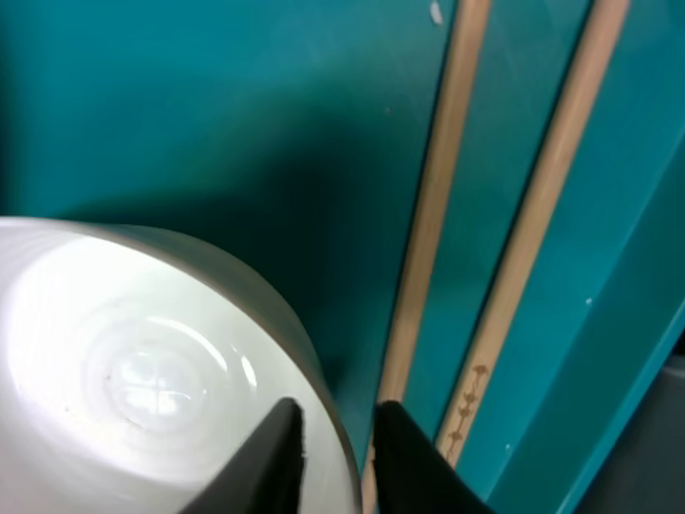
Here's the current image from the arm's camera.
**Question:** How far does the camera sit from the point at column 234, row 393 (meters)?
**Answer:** It's roughly 0.12 meters from the lens.

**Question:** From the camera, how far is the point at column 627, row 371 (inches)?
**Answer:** That's 5 inches.

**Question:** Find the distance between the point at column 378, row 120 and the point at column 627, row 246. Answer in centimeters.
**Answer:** Roughly 7 centimeters in a straight line.

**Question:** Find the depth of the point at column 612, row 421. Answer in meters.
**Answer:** Approximately 0.12 meters.

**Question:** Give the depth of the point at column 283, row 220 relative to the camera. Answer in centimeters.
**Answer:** I'd estimate 12 centimeters.

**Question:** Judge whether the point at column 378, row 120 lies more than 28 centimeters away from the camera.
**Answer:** nope

